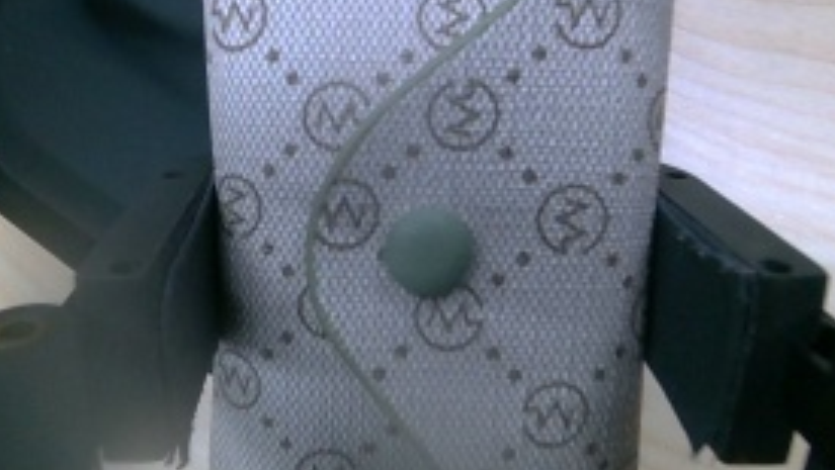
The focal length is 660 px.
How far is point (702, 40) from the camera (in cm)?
19.5
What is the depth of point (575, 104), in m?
0.074
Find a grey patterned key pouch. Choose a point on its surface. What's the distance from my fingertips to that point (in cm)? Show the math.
Where the fingertips would meet: pixel (409, 198), depth ≈ 11.2 cm
Grey patterned key pouch: pixel (435, 47), depth ≈ 7.5 cm
Forward = object depth - fingertip depth = 7.5 - 11.2 = -3.7 cm
Right of the fingertips ≈ 0.0 cm
Down from the fingertips ≈ -1.9 cm
Straight-line distance = √(forward² + right² + down²) = √((-3.7)² + 0.0² + (-1.9)²) = 4.2 cm
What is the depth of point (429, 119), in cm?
7.5
